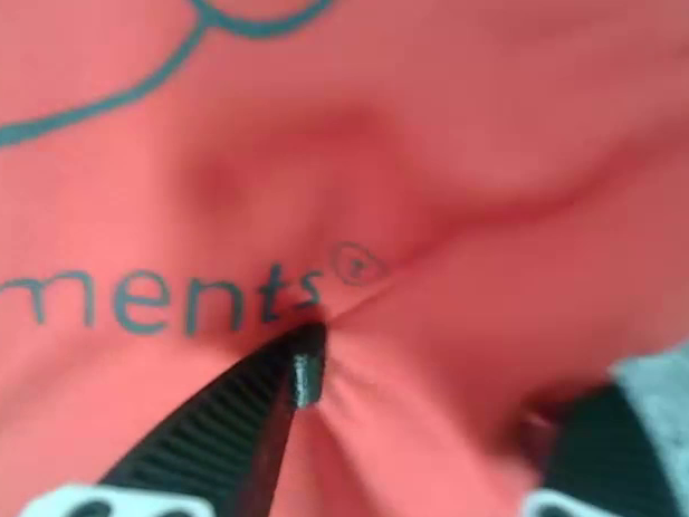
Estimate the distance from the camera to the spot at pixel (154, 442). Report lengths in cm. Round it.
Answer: 9 cm
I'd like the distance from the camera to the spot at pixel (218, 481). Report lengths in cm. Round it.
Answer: 8 cm
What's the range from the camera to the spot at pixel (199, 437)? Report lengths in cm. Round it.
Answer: 9 cm
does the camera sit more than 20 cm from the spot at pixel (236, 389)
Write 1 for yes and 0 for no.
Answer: 0
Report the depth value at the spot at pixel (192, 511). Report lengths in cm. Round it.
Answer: 8 cm
